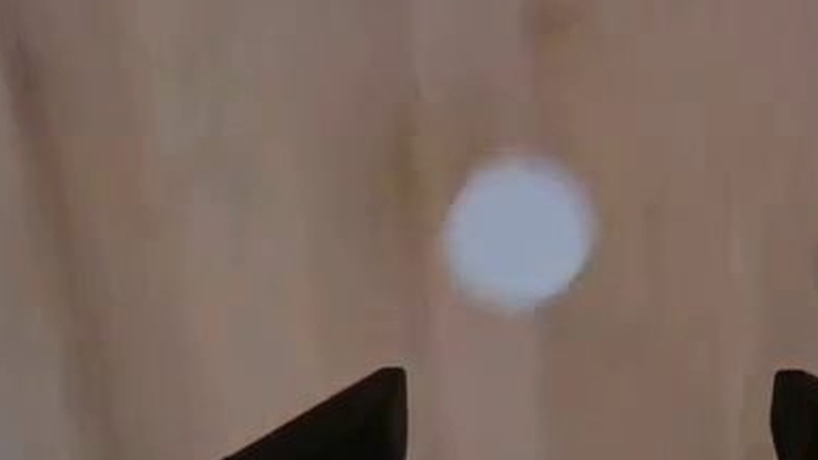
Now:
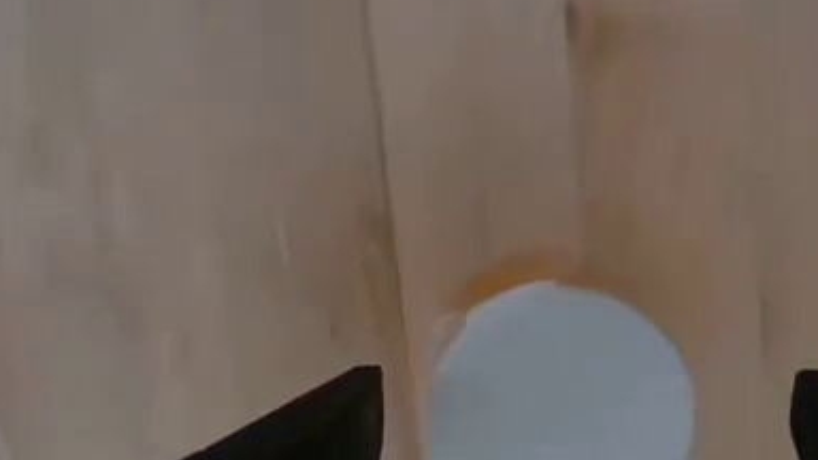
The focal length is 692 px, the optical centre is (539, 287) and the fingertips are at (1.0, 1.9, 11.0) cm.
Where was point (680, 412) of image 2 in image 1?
[582, 232]
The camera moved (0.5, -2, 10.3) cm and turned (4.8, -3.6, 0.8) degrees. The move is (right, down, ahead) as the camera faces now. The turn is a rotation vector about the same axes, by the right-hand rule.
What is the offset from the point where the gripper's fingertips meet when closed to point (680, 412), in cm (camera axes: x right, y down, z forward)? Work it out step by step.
Same point in image 1: (582, 232)
Lens distortion: small
Corrected for the turn = (582, 232) rotated by (-4.8, 3.6, -0.8) degrees = (625, 289)
Disparity in y = 289 - 412 = -123 px
Pixels from centre = 289 - 287 = 2 px
Depth = (focal length * move down - pixels from centre * move ahead) / disparity = (692 * (-2) - 2 * 10.3) / (-123) = (-1384 - 20.6) / (-123) = -1404.6 / (-123) = 11.4 cm
Right of the camera = (x - centre x) * depth / focal length = (680 - 539) * 11.4 / 692 = 2.3 cm
Down from the camera = (y - centre y) * depth / focal length = (412 - 287) * 11.4 / 692 = 2.1 cm
Offset = (right, down, depth) - fingertips = (2.3, 2.1, 11.4) - (1.0, 1.9, 11.0) = (1.3, 0.2, 0.4) cm
Between the fingers? yes
